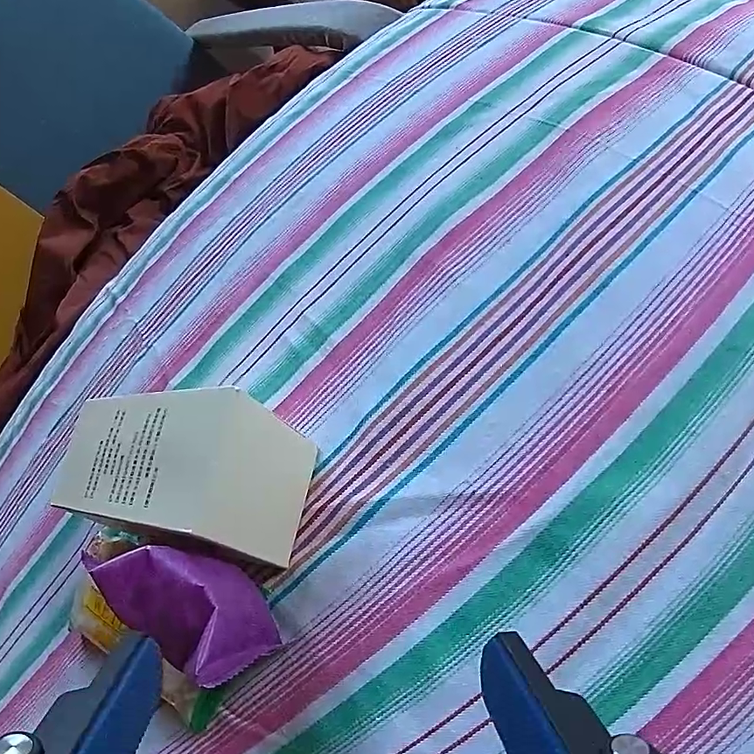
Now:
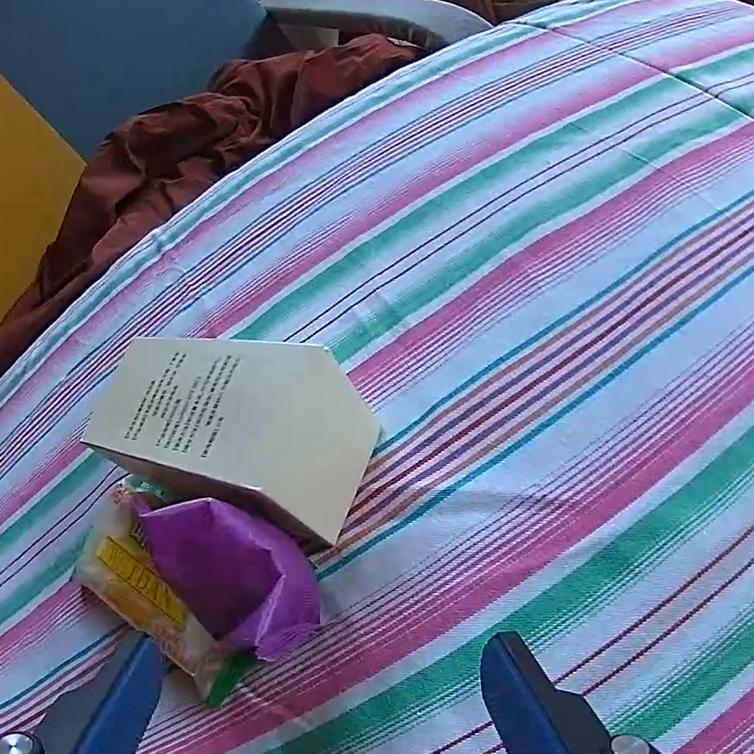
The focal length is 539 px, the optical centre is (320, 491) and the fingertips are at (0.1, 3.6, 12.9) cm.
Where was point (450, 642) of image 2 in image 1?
[399, 647]
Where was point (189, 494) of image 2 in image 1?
[149, 539]
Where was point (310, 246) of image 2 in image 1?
[242, 278]
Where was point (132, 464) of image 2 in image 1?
[100, 519]
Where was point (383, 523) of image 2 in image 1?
[328, 540]
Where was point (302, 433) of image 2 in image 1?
[227, 472]
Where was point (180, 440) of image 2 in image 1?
[127, 494]
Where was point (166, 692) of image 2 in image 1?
[159, 723]
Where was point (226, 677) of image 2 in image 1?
[205, 703]
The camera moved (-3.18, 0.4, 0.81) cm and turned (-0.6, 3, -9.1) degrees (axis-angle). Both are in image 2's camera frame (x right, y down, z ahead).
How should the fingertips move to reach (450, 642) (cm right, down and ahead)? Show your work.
Match in image 1: (399, 647)
Lens distortion: small
With the camera's turn undone = (399, 647) rotated by (0.6, -3, 9.1) degrees = (345, 648)
Shift in x = 345 - 450 = -105 px
Pixels from centre = 345 - 320 = 25 px
Depth = (focal length · move right - pixels from centre · move ahead) / shift = (539 · (-3.18) - 25 · 0.81) / (-105) = (-1714.02 - 20.25) / (-105) = -1734.27 / (-105) = 16.5 cm
Right of the camera ≈ 4.2 cm
Down from the camera ≈ 4.8 cm
Offset = (right, down, depth) - fingertips = (4.2, 4.8, 16.5) - (0.1, 3.6, 12.9) = (4.1, 1.2, 3.6) cm
Is that point where the fingertips would close? no
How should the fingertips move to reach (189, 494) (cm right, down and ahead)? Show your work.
Match in image 1: (149, 539)
Lens distortion: small
With the camera's turn undone = (149, 539) rotated by (0.6, -3, 9.1) degrees = (112, 504)
Shift in x = 112 - 189 = -77 px
Pixels from centre = 112 - 320 = -208 px
Depth = (focal length · move right - pixels from centre · move ahead) / shift = (539 · (-3.18) - (-208) · 0.81) / (-77) = (-1714.02 - (-168.48)) / (-77) = -1545.54 / (-77) = 20.1 cm
Right of the camera = (x - centre x) · depth / focal length = (189 - 320) · 20.1 / 539 = -4.9 cm
Down from the camera = (y - centre y) · depth / focal length = (494 - 491) · 20.1 / 539 = 0.1 cm
Offset = (right, down, depth) - fingertips = (-4.9, 0.1, 20.1) - (0.1, 3.6, 12.9) = (-5.0, -3.5, 7.2) cm
Is that point where the fingertips would close? no
